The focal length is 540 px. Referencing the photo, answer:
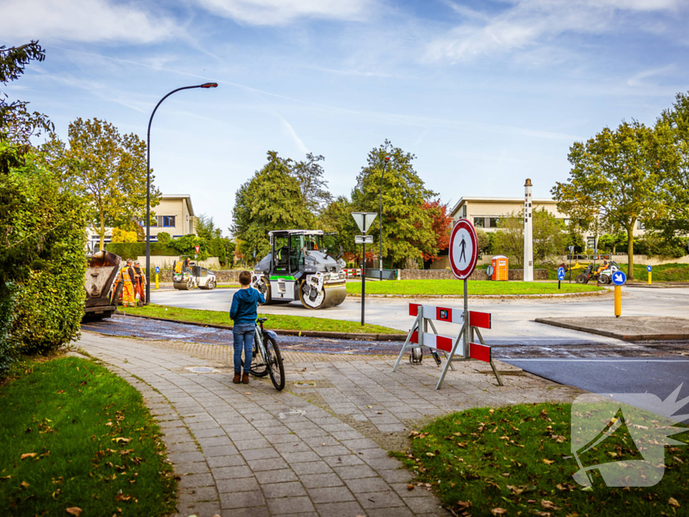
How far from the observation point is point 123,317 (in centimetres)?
1735

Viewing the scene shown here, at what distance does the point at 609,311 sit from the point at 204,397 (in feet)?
54.2

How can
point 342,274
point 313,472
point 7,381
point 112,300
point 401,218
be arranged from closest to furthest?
point 313,472
point 7,381
point 112,300
point 342,274
point 401,218

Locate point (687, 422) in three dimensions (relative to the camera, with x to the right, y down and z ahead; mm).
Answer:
(3481, 1664, 5437)

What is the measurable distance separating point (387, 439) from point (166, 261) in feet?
161

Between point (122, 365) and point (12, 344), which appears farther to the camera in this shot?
point (122, 365)

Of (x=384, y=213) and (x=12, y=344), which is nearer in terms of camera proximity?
(x=12, y=344)

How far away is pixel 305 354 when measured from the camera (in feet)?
32.7

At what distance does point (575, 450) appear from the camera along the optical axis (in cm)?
457

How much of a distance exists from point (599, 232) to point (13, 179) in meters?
45.4

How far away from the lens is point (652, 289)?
32331 millimetres

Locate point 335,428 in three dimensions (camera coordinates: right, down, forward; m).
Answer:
(-0.09, 1.66, 5.30)

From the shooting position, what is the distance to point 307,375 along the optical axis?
25.9ft

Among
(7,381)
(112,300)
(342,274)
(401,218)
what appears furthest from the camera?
(401,218)

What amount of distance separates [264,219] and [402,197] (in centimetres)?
1205

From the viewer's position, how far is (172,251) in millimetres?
51702

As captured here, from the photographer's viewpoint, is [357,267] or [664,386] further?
[357,267]

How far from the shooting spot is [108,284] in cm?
1542

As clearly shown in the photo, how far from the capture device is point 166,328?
47.3 ft

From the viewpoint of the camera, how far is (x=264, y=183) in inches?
1855

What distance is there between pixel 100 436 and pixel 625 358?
8.61 meters

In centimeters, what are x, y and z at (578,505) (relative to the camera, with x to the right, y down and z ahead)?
(156, 164, 358)

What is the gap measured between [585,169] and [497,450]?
42.8m
